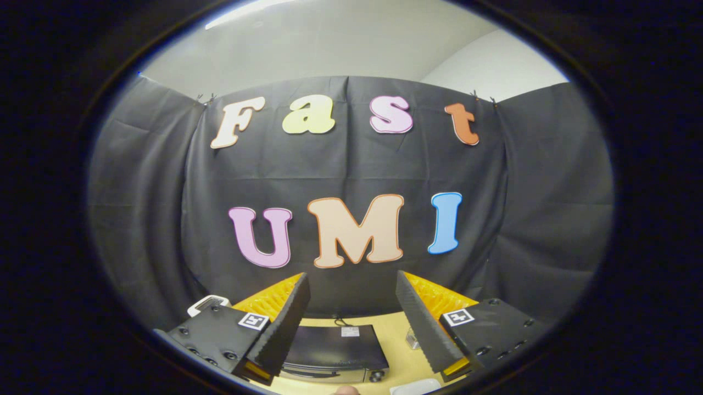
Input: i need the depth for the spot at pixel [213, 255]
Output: 62.8 cm
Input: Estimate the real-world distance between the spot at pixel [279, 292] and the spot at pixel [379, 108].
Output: 81.3 cm
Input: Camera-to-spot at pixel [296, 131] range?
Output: 66.0 cm
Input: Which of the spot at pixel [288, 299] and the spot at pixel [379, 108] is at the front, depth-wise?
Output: the spot at pixel [288, 299]
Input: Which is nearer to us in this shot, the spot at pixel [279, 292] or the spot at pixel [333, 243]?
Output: the spot at pixel [279, 292]
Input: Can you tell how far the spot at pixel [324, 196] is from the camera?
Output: 66.1 cm
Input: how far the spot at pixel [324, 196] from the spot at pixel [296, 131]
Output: 33.6 cm
